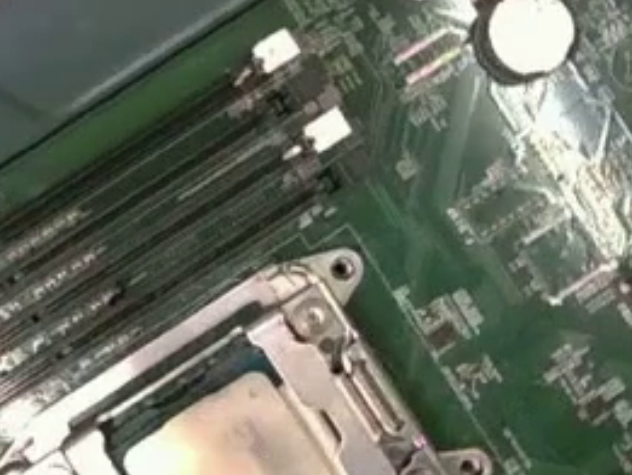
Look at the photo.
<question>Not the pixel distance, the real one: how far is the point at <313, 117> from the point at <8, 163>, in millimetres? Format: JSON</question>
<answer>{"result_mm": 72}</answer>
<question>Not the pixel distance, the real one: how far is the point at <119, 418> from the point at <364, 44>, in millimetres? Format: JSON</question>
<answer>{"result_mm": 103}</answer>
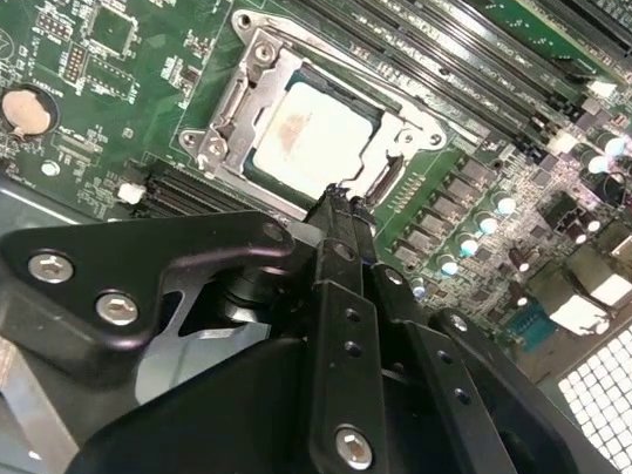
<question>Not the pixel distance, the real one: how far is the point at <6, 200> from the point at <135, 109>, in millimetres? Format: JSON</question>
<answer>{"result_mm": 76}</answer>
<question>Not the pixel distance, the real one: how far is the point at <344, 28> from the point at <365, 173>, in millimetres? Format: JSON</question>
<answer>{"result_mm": 60}</answer>
